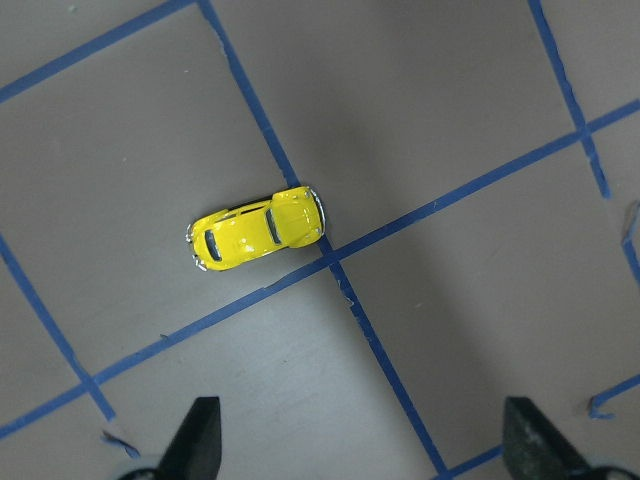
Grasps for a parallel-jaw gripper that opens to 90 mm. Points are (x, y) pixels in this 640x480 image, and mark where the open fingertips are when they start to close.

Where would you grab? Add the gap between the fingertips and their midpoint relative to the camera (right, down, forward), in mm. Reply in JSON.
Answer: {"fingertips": [[244, 192], [266, 263]], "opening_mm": 62, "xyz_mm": [-55, -11, 383]}

